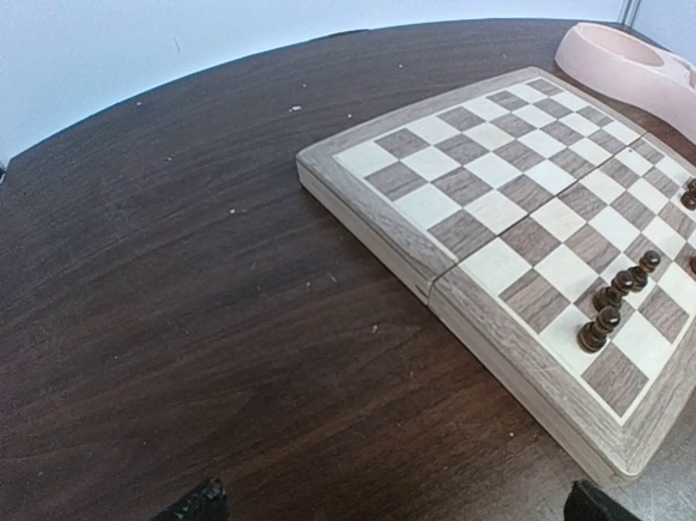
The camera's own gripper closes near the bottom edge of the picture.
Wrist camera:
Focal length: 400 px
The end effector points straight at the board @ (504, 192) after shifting 2.7 inches to the right and 1.9 inches up.
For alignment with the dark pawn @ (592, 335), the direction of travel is right.
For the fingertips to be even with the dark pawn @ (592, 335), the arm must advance 3.9 inches.
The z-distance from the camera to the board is 9.8 inches.
